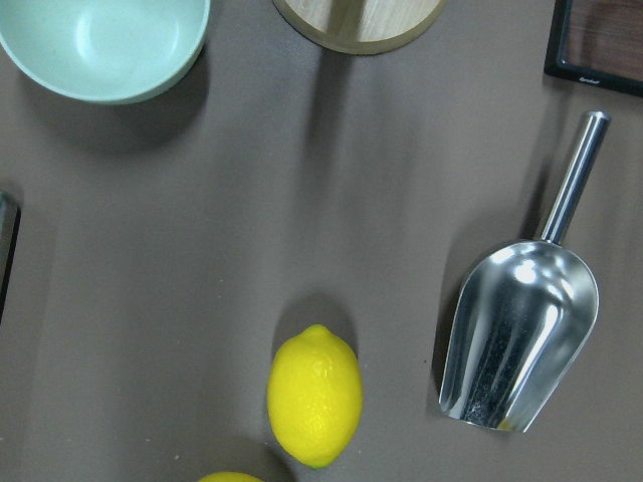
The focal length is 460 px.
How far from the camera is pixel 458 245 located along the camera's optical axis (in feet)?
1.186

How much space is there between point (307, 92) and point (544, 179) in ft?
0.650

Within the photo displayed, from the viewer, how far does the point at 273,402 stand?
11.84 inches

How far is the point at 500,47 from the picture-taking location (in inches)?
14.53

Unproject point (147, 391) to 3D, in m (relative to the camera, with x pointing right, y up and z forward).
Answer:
(-0.129, -0.111, 0.340)

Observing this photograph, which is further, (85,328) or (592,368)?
(592,368)

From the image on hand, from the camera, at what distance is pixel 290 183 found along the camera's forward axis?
0.353 m

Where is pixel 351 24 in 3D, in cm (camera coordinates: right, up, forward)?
(2.1, 16.2, 34.9)

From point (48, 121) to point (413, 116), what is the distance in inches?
10.73

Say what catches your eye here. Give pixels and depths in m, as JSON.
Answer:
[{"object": "scoop", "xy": [517, 332], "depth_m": 0.335}]

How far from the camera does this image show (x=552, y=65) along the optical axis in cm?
36.4

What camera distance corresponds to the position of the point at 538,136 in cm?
36.9

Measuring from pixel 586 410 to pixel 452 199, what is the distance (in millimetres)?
198

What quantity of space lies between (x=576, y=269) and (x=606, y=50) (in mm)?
184

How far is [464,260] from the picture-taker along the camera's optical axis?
1.186ft

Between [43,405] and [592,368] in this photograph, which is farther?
[592,368]

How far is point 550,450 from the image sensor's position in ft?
1.188
